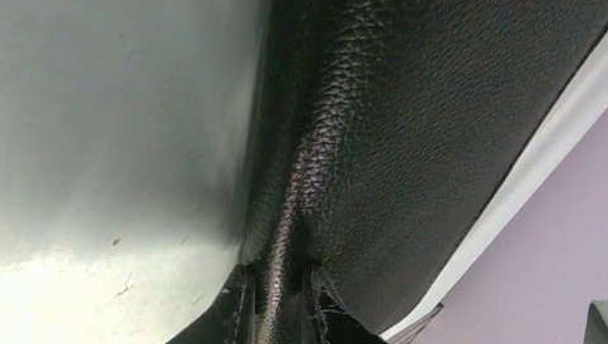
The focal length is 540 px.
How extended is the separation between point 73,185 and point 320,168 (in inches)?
2.07

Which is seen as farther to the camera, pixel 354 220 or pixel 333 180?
pixel 354 220

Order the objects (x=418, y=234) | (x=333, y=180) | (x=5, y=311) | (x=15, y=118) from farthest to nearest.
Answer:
1. (x=418, y=234)
2. (x=333, y=180)
3. (x=5, y=311)
4. (x=15, y=118)

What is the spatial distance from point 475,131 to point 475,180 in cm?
3.5

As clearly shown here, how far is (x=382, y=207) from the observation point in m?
0.153

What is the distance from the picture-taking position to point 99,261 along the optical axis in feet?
0.353

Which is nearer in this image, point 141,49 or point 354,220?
point 141,49

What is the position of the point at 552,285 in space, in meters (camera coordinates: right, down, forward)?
(0.306, 0.141, 0.667)

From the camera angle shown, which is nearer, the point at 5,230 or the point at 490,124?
the point at 5,230

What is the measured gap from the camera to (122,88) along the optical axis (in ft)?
0.275

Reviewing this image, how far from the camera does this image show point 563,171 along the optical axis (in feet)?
2.161

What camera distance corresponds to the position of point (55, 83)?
0.244ft

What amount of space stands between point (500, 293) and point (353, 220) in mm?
620

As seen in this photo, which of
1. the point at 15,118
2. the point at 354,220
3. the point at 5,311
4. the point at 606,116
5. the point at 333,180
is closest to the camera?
the point at 15,118

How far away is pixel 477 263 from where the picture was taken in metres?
0.712

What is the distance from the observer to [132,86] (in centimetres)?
8.5

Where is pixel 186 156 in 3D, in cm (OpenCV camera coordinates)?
(-2.3, -0.3, 10.7)

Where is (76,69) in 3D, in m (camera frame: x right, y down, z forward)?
(-0.032, -0.014, 0.075)

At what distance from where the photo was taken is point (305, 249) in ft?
0.458

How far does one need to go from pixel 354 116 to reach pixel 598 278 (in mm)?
641

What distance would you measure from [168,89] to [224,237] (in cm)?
5.9

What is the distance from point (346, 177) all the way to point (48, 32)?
7.6 cm

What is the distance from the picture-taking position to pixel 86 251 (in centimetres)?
10.2
